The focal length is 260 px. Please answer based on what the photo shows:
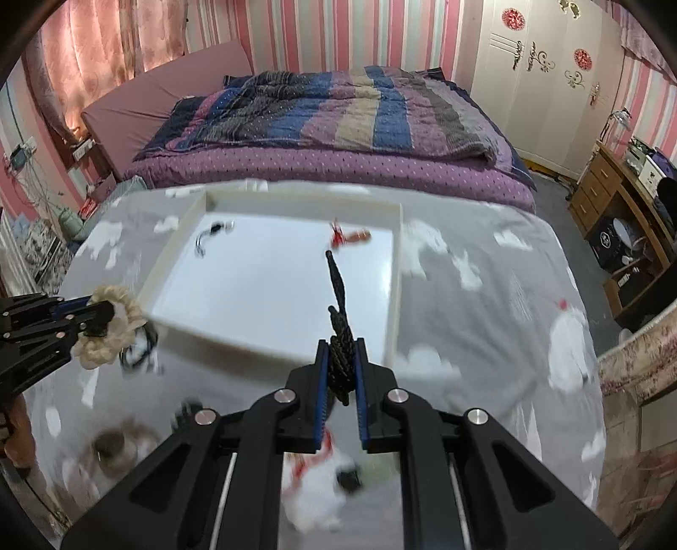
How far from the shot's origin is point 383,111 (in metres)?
1.162

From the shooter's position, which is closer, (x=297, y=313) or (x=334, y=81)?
(x=297, y=313)

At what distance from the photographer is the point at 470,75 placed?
1519mm

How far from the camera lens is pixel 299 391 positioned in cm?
8.2

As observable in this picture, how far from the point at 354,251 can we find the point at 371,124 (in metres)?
0.968

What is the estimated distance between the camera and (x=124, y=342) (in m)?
0.137

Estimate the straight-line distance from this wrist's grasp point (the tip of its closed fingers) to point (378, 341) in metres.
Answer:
0.164

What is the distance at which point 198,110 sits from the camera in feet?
4.015

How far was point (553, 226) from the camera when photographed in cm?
148.4

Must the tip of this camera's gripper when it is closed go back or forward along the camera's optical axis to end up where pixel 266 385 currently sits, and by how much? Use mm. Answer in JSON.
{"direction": "forward", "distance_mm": 126}

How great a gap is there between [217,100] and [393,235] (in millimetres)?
1636

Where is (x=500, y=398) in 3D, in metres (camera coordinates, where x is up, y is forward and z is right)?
(-0.139, 0.236, 0.186)

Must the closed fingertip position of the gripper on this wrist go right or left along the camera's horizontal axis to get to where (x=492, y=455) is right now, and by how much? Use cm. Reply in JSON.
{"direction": "right", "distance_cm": 3.6}

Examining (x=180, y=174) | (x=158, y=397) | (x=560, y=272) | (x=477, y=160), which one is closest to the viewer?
(x=158, y=397)

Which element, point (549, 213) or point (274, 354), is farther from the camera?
point (549, 213)

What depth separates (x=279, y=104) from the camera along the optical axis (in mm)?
1275

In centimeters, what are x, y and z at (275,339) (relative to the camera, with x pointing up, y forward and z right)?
(-7.0, 28.6, -7.3)

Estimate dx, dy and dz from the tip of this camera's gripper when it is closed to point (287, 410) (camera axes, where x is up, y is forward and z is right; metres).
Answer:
(-0.003, -0.060, -0.017)

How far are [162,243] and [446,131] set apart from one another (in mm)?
1200

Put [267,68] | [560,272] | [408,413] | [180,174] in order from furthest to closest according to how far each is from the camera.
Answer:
[267,68], [180,174], [560,272], [408,413]

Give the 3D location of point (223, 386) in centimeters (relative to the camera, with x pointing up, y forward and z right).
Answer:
(-12.1, 25.1, -12.9)

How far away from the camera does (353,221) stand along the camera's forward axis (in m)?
0.382

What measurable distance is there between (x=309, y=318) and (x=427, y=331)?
14.0 centimetres

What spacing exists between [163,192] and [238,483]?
60.0cm

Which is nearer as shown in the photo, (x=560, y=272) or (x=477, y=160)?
(x=560, y=272)

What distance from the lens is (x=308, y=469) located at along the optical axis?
0.676ft

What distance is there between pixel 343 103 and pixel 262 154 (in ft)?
1.975
